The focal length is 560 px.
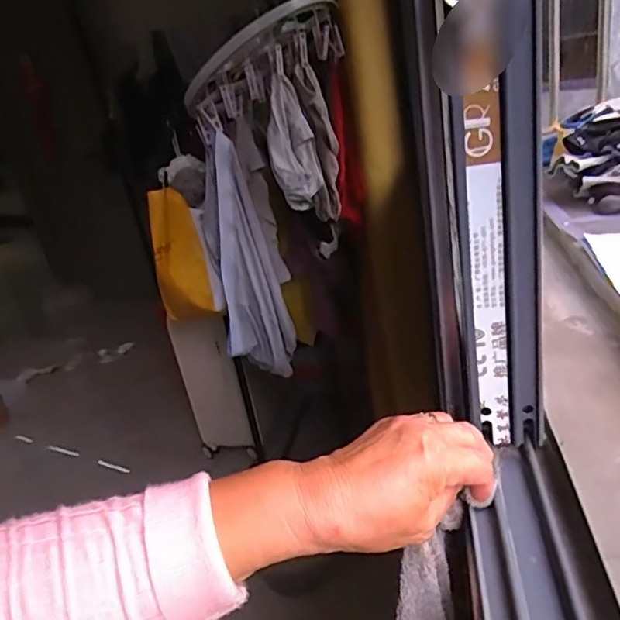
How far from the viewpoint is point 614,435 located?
16.87 inches

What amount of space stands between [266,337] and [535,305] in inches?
35.64

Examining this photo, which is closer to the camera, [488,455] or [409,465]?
[409,465]

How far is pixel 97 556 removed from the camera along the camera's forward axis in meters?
0.29

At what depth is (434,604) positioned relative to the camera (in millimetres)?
342

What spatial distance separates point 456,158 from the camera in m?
0.33

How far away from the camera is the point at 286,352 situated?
124.9 centimetres

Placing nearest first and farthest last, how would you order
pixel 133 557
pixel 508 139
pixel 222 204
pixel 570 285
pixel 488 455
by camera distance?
1. pixel 133 557
2. pixel 508 139
3. pixel 488 455
4. pixel 570 285
5. pixel 222 204

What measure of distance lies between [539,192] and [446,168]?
0.183 feet

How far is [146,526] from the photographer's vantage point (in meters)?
0.30

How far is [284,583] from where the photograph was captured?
56.74 inches

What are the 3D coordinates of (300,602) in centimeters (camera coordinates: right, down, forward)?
(-2.4, 73.8, 141.1)

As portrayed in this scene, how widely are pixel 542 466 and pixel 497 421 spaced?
1.63 inches

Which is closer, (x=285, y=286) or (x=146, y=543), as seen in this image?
(x=146, y=543)

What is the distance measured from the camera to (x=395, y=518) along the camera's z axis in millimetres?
303

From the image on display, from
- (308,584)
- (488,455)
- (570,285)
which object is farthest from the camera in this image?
(308,584)

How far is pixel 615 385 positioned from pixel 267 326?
0.83 m

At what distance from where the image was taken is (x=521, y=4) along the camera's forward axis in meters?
0.29

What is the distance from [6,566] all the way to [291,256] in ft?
3.60

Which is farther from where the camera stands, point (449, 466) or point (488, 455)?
point (488, 455)

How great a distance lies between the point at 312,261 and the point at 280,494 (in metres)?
1.06

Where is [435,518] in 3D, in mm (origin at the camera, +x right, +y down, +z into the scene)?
(72, 119, 319)

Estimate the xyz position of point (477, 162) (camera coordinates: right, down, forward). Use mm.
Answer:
(98, -86, 327)
